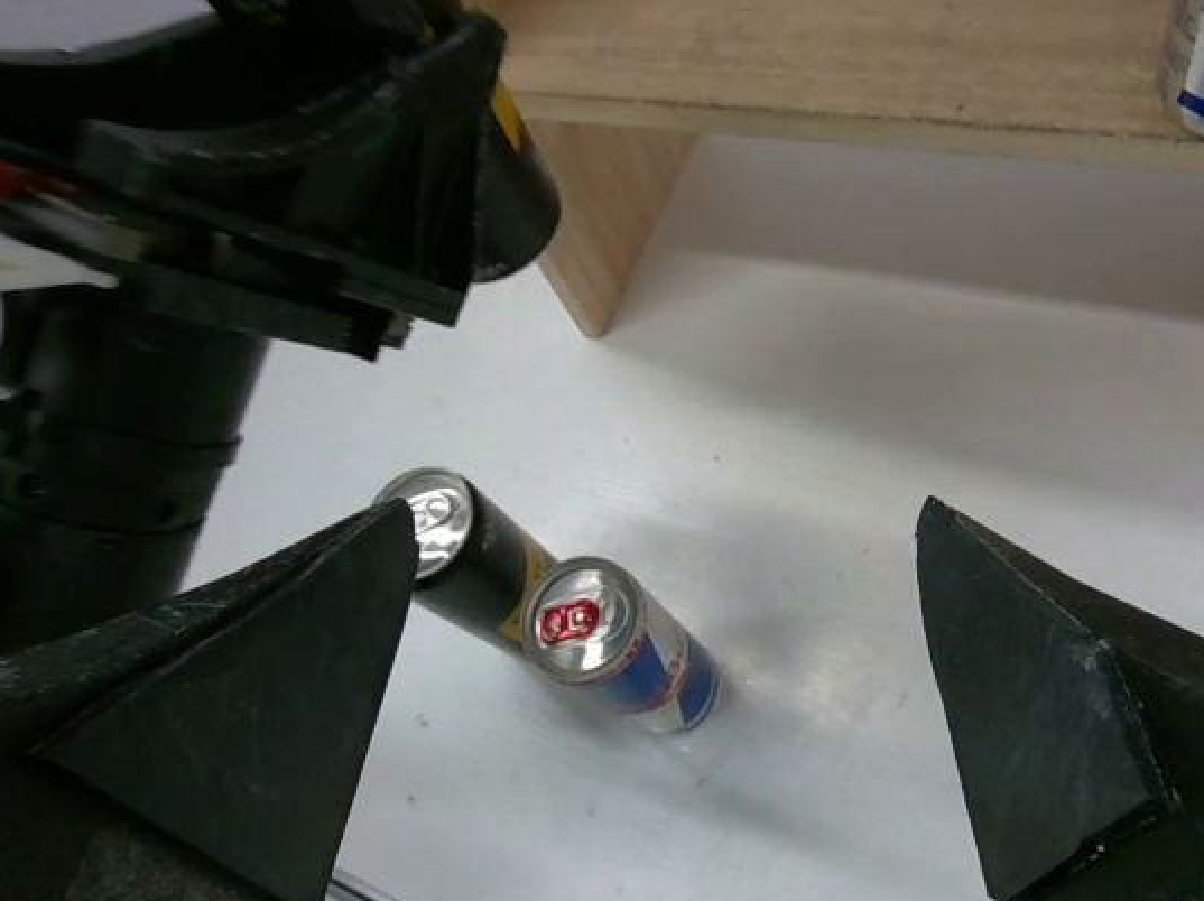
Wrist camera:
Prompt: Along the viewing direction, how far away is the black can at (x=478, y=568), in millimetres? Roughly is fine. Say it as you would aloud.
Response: Three hundred eighty-two millimetres.

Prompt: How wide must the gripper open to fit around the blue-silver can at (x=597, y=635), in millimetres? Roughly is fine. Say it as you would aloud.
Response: Forty-four millimetres.

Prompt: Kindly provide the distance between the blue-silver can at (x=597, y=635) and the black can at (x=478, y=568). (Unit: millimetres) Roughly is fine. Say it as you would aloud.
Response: Sixty-eight millimetres.

